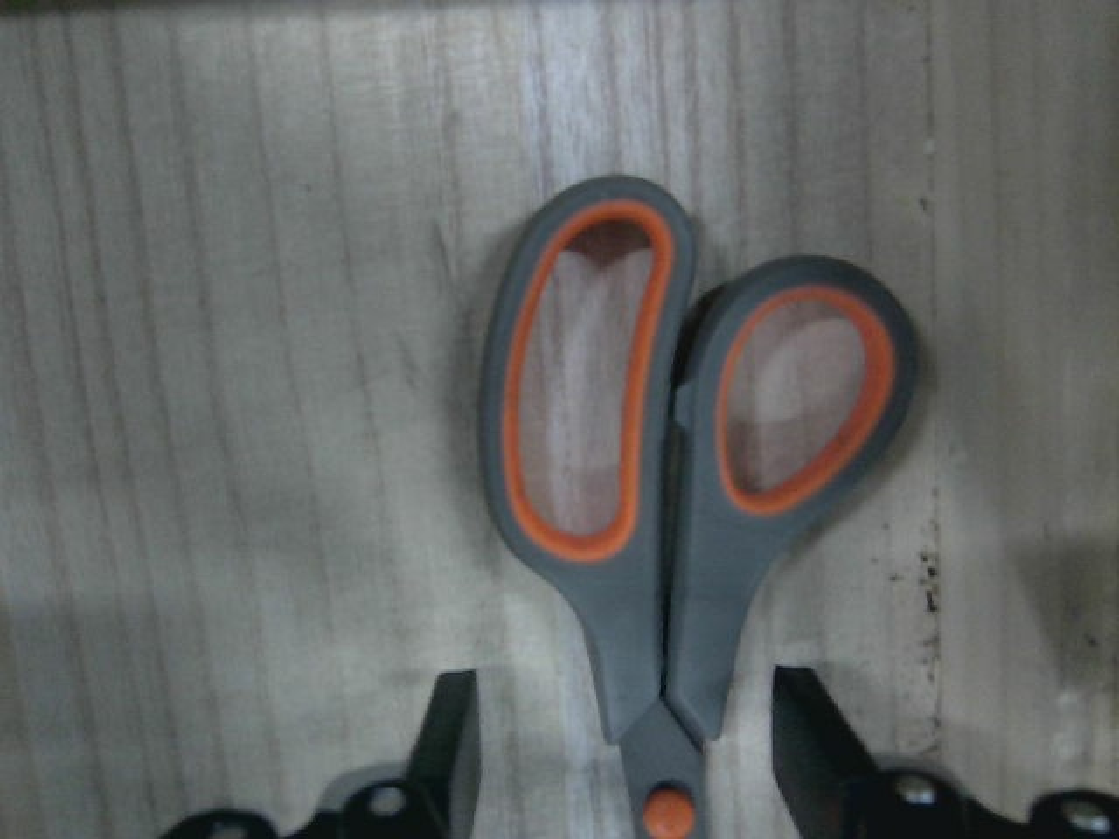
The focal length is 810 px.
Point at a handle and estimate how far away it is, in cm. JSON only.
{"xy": [607, 568], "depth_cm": 14.9}
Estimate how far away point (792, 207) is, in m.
0.15
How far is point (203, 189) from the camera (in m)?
0.15
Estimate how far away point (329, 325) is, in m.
0.15
